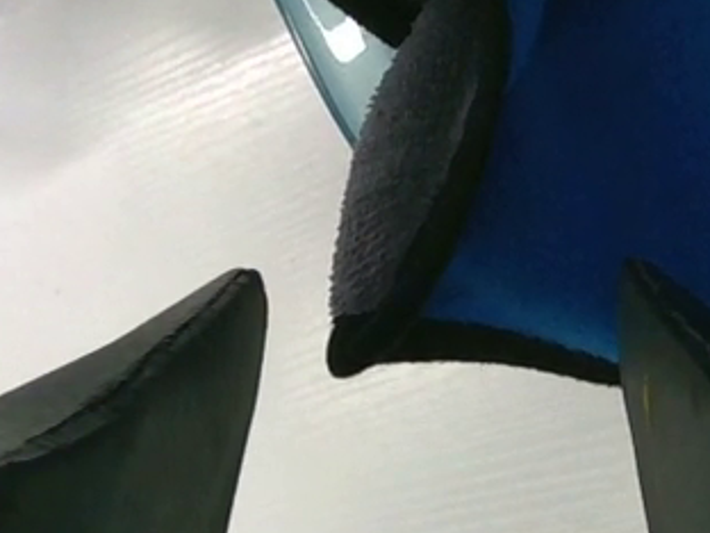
Would you say the point at (401, 176) is behind the point at (372, 413), depth-wise, from the camera's view?

nope

What's the distance to the point at (48, 413) from the camera position?

around 9.2 cm

How far away does the point at (506, 119) sit from the point where this was shot?

around 16.2 cm

